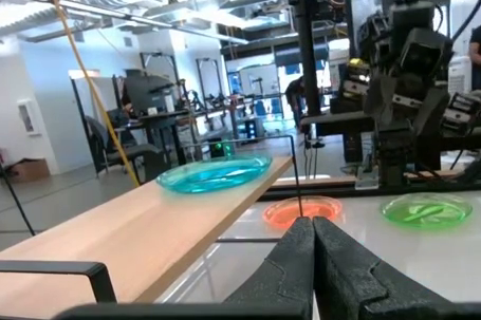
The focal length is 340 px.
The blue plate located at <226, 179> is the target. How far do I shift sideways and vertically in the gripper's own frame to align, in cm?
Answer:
left by 8.2 cm, down by 9.5 cm
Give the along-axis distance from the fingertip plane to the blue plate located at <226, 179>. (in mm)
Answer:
roughly 316 mm
